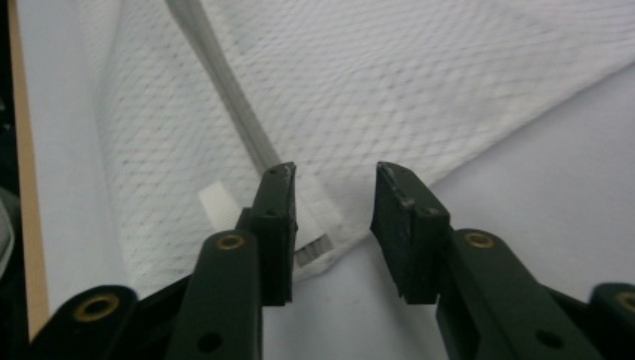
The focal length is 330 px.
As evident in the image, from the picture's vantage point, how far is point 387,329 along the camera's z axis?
106 mm

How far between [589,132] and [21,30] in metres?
0.368

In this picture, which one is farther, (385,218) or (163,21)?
(163,21)

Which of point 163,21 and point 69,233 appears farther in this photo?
point 163,21

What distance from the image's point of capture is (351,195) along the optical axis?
12.3 centimetres

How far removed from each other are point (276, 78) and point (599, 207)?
141 millimetres

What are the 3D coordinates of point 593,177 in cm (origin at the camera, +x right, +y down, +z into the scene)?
(9.5, -0.1, 11.0)

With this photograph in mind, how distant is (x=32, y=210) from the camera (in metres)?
0.171

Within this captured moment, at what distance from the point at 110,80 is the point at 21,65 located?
10.9 cm

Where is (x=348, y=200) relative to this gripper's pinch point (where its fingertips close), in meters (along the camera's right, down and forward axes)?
(0.003, 0.001, 0.011)

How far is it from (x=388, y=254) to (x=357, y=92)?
0.278 ft

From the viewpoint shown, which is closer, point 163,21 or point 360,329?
point 360,329

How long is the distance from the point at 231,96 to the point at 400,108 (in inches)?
3.30

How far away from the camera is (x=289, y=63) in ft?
0.549

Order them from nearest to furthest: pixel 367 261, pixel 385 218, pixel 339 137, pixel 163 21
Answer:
1. pixel 385 218
2. pixel 367 261
3. pixel 339 137
4. pixel 163 21

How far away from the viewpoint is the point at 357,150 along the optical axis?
13.6 cm

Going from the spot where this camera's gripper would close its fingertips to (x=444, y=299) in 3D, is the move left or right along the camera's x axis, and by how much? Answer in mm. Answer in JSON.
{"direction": "right", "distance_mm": 19}

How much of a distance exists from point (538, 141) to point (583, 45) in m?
0.050

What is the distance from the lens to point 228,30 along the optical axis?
7.35 inches

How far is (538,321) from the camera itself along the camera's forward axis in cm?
4.9

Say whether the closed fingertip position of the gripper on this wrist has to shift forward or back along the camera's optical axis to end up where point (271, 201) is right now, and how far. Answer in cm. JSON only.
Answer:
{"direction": "back", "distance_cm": 3.4}

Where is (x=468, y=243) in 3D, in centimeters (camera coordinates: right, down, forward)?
(3.2, 1.4, 6.9)

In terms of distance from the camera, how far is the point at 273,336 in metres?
0.114

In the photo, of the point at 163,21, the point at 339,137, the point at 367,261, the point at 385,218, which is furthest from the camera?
the point at 163,21

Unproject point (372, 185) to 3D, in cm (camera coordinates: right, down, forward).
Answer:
(2.0, 0.2, 11.7)

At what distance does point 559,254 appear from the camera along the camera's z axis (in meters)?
0.103

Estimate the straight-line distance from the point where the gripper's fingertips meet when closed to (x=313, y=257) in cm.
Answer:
2.7
